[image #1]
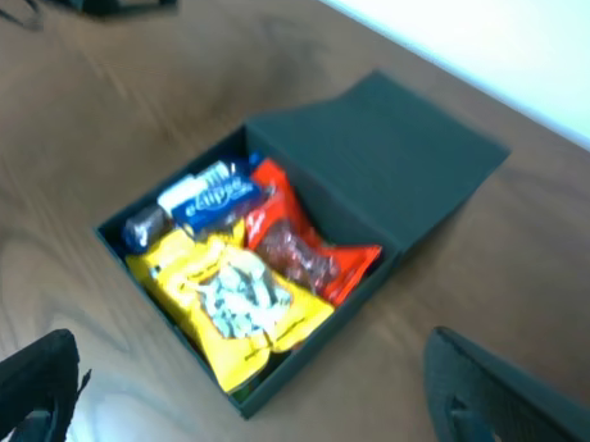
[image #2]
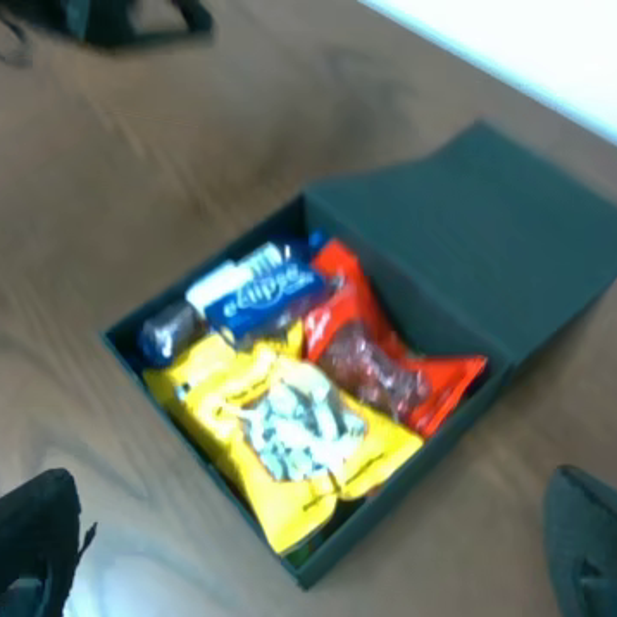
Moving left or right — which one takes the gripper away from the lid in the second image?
Left.
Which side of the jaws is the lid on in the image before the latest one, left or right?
Right.
